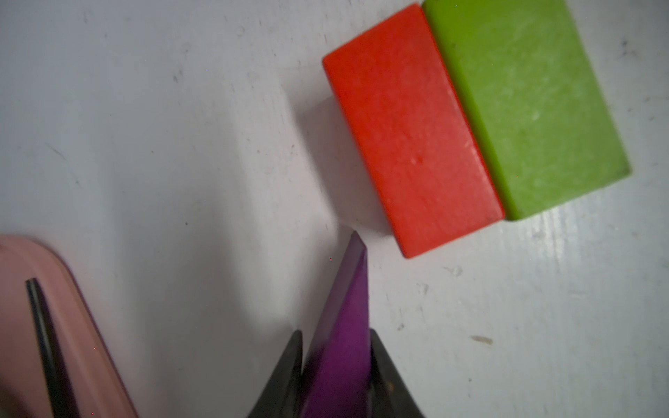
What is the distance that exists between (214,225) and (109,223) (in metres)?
0.06

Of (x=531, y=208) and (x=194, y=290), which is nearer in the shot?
(x=531, y=208)

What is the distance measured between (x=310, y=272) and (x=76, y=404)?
0.14m

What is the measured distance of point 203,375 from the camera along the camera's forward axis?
0.379ft

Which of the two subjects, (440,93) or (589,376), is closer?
(440,93)

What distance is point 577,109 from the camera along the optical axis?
58 mm

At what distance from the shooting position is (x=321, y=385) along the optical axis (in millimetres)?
73

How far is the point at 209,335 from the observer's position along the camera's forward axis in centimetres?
11.3

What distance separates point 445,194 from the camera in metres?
0.06

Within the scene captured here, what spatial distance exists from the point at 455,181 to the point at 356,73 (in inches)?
1.52

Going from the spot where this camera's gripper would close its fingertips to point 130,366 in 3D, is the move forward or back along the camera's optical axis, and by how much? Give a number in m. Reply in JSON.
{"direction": "forward", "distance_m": 0.026}

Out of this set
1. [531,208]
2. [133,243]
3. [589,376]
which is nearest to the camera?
[531,208]

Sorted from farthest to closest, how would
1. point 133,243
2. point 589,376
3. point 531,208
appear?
point 133,243
point 589,376
point 531,208

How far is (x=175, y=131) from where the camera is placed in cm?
10.6

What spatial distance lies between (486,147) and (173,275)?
0.14 meters

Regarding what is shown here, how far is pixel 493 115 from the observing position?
61 millimetres

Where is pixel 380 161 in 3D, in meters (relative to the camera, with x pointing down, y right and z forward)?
(-0.011, 0.013, 0.066)

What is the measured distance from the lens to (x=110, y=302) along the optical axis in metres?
0.12

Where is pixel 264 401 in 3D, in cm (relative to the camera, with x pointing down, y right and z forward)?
(4.9, -1.8, 6.2)

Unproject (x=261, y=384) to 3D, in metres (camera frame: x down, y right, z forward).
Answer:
(0.080, -0.034, 0.111)

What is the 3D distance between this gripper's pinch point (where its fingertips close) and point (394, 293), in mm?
30

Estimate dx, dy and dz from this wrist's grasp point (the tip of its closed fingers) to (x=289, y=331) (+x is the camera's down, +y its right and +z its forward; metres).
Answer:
(0.003, -0.020, 0.011)

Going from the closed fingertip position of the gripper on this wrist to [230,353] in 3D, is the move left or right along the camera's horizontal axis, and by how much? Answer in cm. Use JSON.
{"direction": "left", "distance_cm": 4.9}

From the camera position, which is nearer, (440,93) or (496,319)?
(440,93)

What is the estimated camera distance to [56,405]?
0.390 feet

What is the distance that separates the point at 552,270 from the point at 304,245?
9.6 centimetres

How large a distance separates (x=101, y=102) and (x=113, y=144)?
0.061 feet
